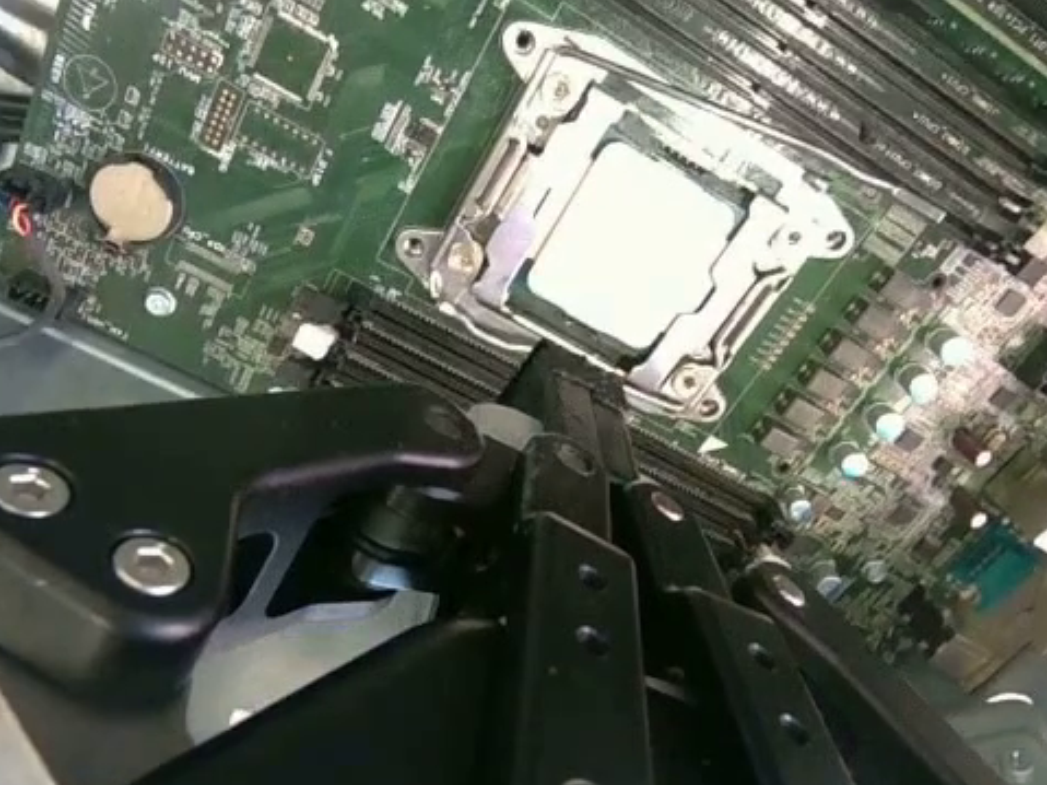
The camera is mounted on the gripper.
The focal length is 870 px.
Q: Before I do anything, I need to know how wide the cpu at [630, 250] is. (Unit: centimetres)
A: It's about 4.3 centimetres across.
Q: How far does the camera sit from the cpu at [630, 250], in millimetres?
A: Roughly 219 millimetres from the viewpoint.
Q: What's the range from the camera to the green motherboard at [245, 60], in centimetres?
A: Somewhere near 20.4 centimetres.
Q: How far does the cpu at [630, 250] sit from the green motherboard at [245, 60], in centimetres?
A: Close to 10.3 centimetres.
